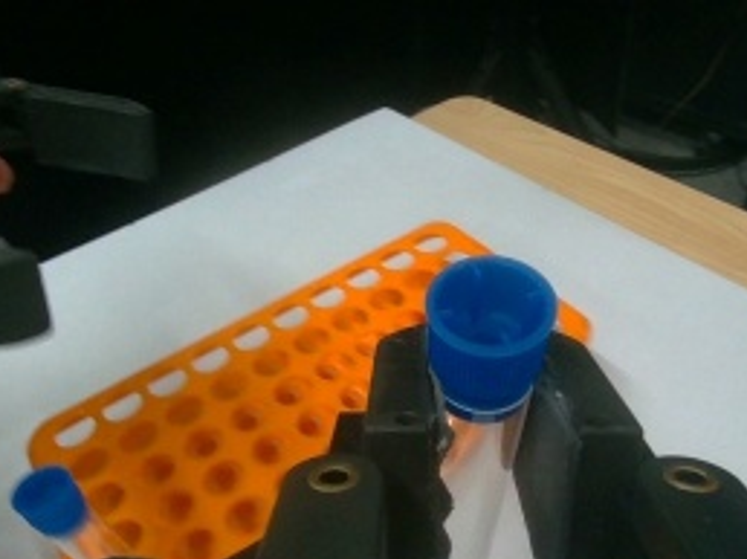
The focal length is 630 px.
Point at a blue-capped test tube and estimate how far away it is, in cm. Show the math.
Position in the image: (50, 499)
Opposite edges: (54, 538), (86, 505)
Size in the image = √((86 - 54)² + (538 - 505)²) = 46 px
Real size ≈ 1.3 cm
Depth = focal length · real size / size in the image = 630 · 1.3 / 46 = 17.8 cm
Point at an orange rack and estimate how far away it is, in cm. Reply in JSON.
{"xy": [180, 441], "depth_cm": 27.2}
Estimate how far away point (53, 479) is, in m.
0.18
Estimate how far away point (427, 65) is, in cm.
147.6
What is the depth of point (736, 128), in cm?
148.6
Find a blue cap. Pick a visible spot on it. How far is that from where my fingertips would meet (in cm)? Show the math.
Where the fingertips would meet: pixel (462, 383), depth ≈ 11.2 cm
Blue cap: pixel (493, 305), depth ≈ 7.1 cm
Ahead = object depth - fingertip depth = 7.1 - 11.2 = -4.1 cm
Right of the fingertips ≈ 0.0 cm
Down from the fingertips ≈ -1.1 cm
Distance = √(ahead² + right² + down²) = √((-4.1)² + 0.0² + (-1.1)²) = 4.2 cm
